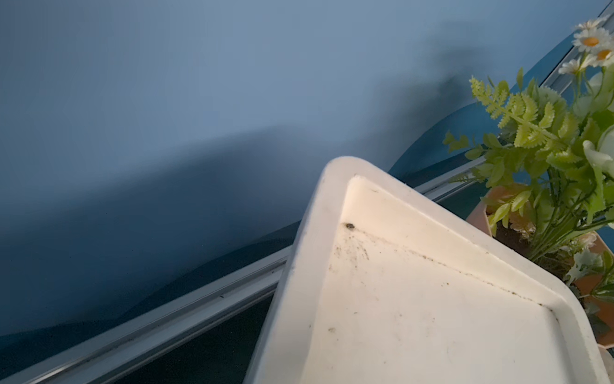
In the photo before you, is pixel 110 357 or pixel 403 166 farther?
pixel 403 166

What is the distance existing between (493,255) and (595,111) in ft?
0.56

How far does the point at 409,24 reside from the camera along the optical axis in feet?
0.91

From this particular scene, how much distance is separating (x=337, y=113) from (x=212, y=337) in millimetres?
253

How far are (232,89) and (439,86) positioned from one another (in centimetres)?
27.1

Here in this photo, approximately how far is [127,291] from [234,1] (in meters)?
0.25

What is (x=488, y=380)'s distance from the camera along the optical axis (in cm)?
15.3

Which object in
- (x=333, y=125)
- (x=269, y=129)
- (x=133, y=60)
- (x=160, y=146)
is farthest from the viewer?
(x=333, y=125)

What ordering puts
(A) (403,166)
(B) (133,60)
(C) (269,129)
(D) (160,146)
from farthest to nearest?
(A) (403,166) → (C) (269,129) → (D) (160,146) → (B) (133,60)

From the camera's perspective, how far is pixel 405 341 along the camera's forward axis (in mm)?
149

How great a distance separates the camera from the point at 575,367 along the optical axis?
0.577ft

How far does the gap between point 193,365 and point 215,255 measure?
4.08 inches

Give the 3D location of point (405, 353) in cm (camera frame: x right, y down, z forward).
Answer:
(4.9, 7.5, 14.6)

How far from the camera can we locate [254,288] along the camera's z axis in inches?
13.07

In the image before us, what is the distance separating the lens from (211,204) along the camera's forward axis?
0.29 metres

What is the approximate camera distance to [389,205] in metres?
0.17

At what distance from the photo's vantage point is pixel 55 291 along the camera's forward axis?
0.26m

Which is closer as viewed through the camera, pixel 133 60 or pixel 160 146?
pixel 133 60

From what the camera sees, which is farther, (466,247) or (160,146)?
(160,146)

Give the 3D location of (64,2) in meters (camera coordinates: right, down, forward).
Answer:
(-0.098, -0.073, 0.147)

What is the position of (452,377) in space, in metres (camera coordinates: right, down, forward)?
(0.075, 0.090, 0.147)

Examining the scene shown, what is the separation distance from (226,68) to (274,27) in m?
0.04

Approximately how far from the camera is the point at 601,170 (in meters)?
0.22
